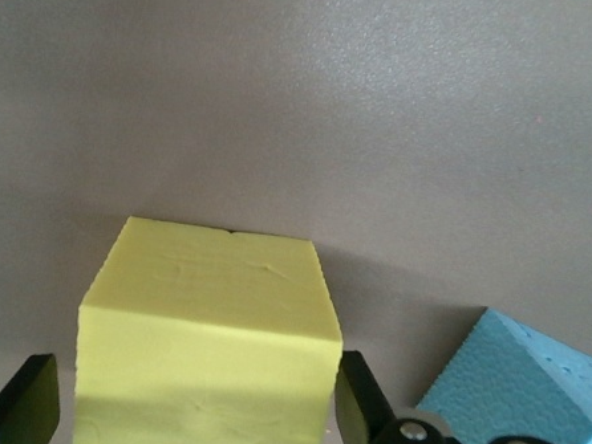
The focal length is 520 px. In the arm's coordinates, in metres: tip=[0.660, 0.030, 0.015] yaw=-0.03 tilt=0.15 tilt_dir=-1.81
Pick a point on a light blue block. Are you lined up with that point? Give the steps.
Light blue block: pixel (511, 382)
Spot straight below the gripper: (196, 365)
Offset right in the picture ≈ 0.096 m
Offset up in the picture ≈ 0.000 m
Picture right, in the arm's axes = (cos(yaw), sin(yaw)) = (cos(-0.03), sin(-0.03)) = (1.000, -0.030)
Picture up, in the arm's axes = (-sin(yaw), cos(yaw)) = (0.030, 1.000)
Move = offset right × picture right + offset up × picture up = 0.096 × (1.000, -0.030) + 0.000 × (0.030, 1.000) = (0.096, -0.003) m
Goal = tip + move = (0.660, 0.030) + (0.096, -0.003) = (0.756, 0.027) m
Length of the move = √(0.096² + (-0.003)²) = 0.096 m
Lined up (within 0.02 m)? 0.096 ≥ 0.02, so no
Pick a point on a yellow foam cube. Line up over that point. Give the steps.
Yellow foam cube: pixel (210, 338)
Spot straight below the gripper: (196, 365)
Offset right in the picture ≈ 0.008 m
Offset up in the picture ≈ 0.035 m
Picture right, in the arm's axes = (cos(yaw), sin(yaw)) = (cos(-0.03), sin(-0.03)) = (1.000, -0.030)
Picture up, in the arm's axes = (-sin(yaw), cos(yaw)) = (0.030, 1.000)
Move = offset right × picture right + offset up × picture up = 0.008 × (1.000, -0.030) + 0.035 × (0.030, 1.000) = (0.009, 0.035) m
Goal = tip + move = (0.660, 0.030) + (0.009, 0.035) = (0.669, 0.065) m
Length of the move = √(0.009² + 0.035²) = 0.036 m
Already lined up (within 0.02 m)? 0.036 ≥ 0.02, so no
